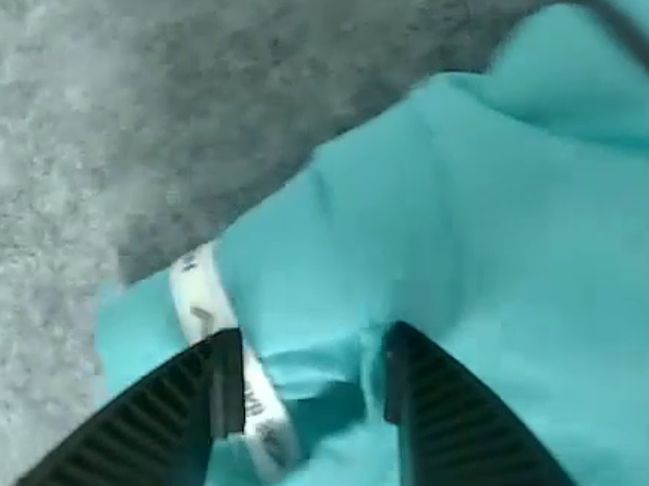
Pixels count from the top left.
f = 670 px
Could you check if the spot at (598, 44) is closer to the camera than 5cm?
No
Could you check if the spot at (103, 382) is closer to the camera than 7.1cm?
No
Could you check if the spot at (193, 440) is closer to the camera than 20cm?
Yes
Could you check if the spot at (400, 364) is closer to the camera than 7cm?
No
